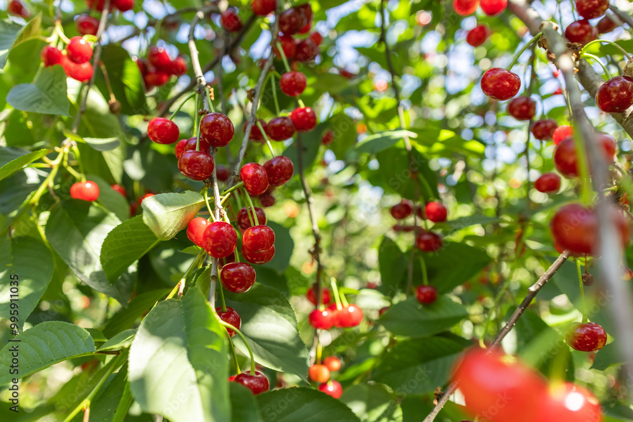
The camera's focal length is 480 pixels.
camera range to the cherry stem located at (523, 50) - 21.9 cm
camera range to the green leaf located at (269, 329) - 23.6 cm
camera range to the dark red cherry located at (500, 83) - 23.6 cm
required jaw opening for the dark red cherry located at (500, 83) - 1.9 cm
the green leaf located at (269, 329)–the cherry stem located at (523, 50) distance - 17.7 cm
